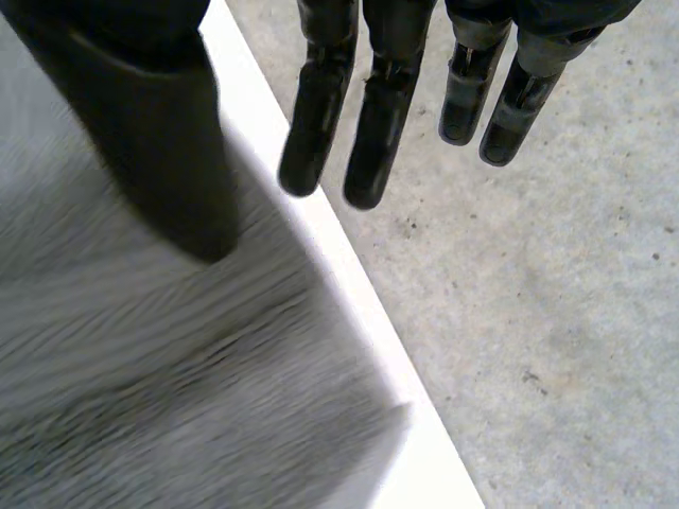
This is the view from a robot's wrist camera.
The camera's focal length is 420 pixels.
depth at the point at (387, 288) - 49.2 centimetres
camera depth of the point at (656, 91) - 40.2 centimetres
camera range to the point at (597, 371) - 40.5 centimetres
